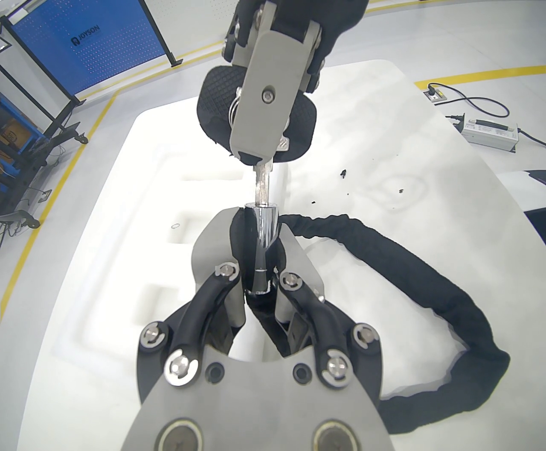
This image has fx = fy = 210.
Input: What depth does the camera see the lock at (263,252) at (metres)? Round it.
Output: 0.11 m
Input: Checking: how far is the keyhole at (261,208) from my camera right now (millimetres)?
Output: 109 mm
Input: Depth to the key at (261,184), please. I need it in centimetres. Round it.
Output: 11 cm
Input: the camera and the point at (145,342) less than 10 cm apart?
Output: yes
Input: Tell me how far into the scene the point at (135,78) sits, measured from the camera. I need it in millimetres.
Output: 2497 mm
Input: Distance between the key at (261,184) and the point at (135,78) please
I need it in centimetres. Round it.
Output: 347 cm
